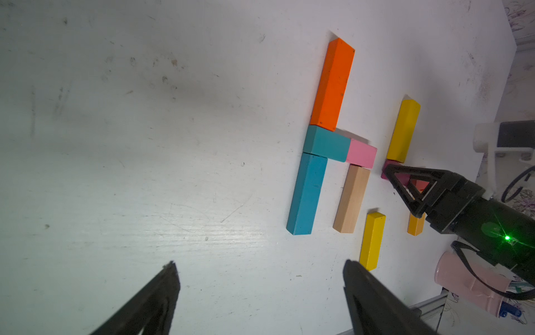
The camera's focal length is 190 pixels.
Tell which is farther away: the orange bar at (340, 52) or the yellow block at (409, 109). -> The yellow block is more distant.
